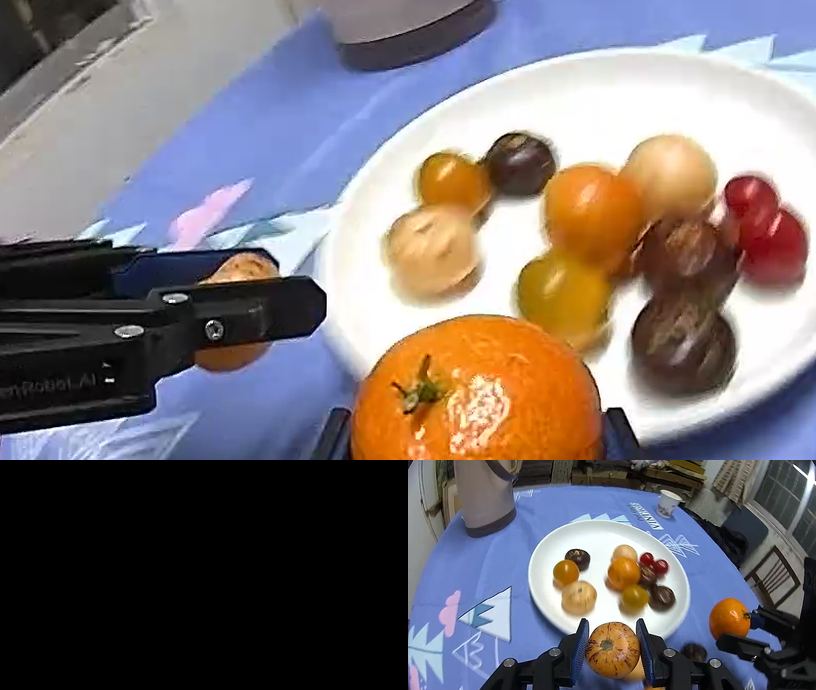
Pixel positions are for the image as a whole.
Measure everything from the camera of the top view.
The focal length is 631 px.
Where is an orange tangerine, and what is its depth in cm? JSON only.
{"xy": [477, 434], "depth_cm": 9.8}
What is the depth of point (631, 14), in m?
0.472
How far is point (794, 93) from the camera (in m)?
0.284
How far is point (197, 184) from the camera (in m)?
0.482
